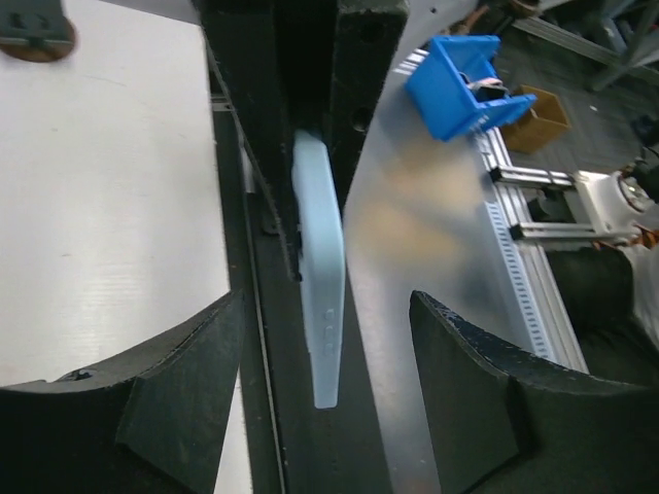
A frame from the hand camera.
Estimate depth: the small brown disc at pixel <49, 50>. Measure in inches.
19.0
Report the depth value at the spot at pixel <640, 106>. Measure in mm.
3947
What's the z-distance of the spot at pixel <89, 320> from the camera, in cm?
40.6
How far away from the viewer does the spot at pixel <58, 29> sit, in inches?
18.2
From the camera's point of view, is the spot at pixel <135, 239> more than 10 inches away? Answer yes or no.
Yes.
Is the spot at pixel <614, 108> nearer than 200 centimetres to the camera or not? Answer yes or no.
No.
